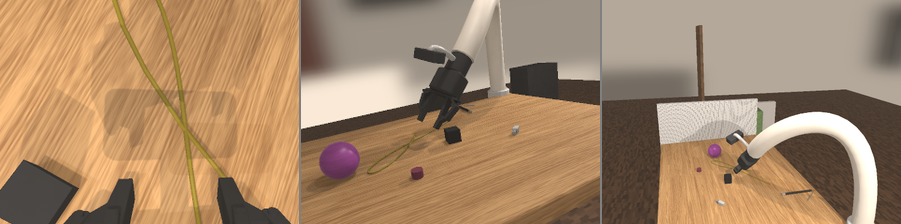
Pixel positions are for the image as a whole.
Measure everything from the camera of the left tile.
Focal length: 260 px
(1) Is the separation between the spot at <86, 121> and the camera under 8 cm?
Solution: no
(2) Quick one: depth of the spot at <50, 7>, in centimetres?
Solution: approx. 20.3 cm
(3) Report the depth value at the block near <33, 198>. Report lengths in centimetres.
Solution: approx. 13.5 cm
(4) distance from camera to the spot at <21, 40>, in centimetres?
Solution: approx. 19.2 cm
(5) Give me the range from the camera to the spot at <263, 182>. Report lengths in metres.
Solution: approx. 0.187 m
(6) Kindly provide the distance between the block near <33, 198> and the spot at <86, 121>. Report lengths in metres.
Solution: approx. 0.063 m
